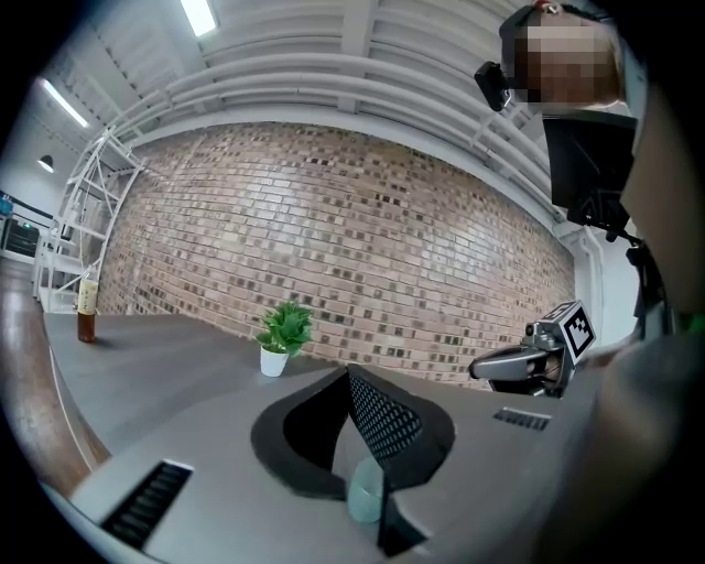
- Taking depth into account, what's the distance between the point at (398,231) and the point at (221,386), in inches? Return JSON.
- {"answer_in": 42.1}
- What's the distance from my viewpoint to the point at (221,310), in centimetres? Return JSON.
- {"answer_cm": 79.4}
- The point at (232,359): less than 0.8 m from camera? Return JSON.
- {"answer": true}
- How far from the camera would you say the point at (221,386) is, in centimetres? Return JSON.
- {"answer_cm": 35.3}
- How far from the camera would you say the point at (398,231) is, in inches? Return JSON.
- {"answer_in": 37.9}
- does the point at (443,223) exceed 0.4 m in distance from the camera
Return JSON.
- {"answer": true}
